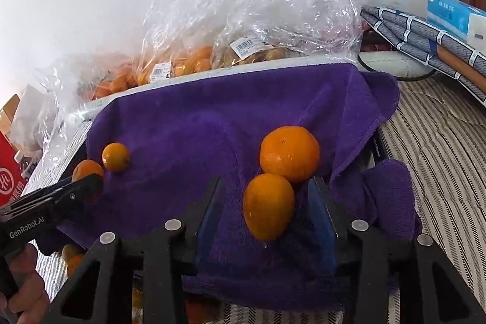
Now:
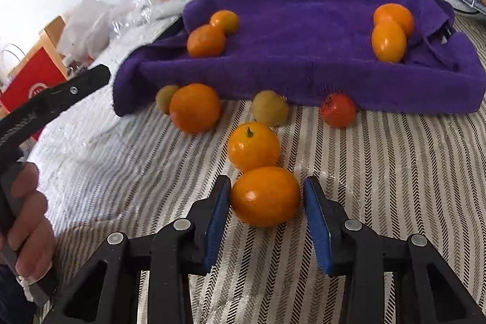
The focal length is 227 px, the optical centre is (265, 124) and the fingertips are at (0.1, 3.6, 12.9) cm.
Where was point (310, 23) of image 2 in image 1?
[200, 151]
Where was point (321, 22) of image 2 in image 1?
[211, 149]
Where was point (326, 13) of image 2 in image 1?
[219, 132]
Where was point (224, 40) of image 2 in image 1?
[113, 183]
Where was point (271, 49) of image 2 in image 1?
[152, 199]
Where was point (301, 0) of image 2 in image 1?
[199, 107]
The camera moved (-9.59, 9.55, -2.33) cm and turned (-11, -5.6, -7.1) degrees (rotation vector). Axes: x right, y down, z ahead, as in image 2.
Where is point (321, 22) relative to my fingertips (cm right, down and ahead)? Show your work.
Match in image 1: (211, 149)
Lens distortion: too large to triangulate
Estimated depth ≈ 23.2 cm
Right of the camera ≈ 6.3 cm
Down from the camera ≈ -11.4 cm
From the fingertips = (right, down, depth) - fingertips = (6.3, -11.4, 23.2) - (0.1, 3.6, 12.9) = (6.2, -15.0, 10.3) cm
Between the fingers? no
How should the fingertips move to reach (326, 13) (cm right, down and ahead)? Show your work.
Match in image 1: (219, 132)
Lens distortion: too large to triangulate
Estimated depth ≈ 24.2 cm
Right of the camera ≈ 7.3 cm
Down from the camera ≈ -13.3 cm
From the fingertips = (right, down, depth) - fingertips = (7.3, -13.3, 24.2) - (0.1, 3.6, 12.9) = (7.2, -16.9, 11.3) cm
Between the fingers? no
